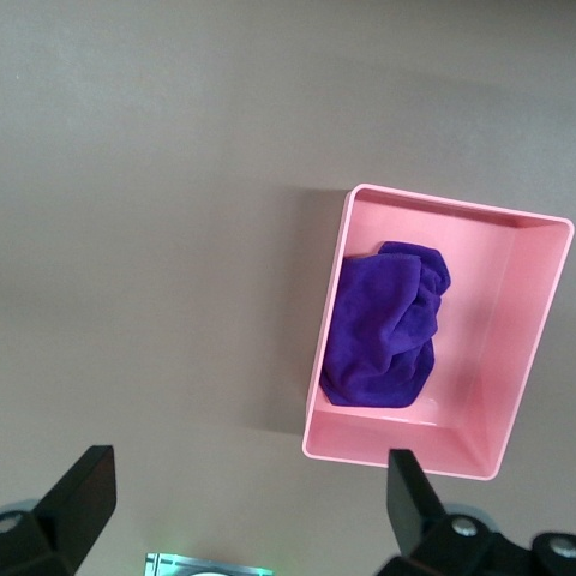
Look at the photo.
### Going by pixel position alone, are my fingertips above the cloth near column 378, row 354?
Nope.

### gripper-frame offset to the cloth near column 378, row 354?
Move 13.1 centimeters to the right, 7.2 centimeters down and 42.2 centimeters forward.

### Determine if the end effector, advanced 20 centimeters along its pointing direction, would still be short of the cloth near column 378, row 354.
yep

